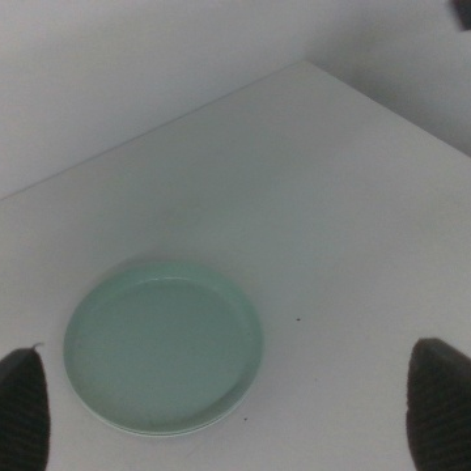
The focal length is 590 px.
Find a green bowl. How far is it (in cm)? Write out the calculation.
Pixel: (162, 351)
Edges: (64, 348), (262, 348)
Size in pixels = 262 - 64 = 198 px
True size ≈ 18.9 cm
Depth = focal length × true size / size in pixels = 590 × 18.9 / 198 = 56.3 cm
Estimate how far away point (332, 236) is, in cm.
68.0
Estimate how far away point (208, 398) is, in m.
0.540
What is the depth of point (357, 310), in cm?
61.0
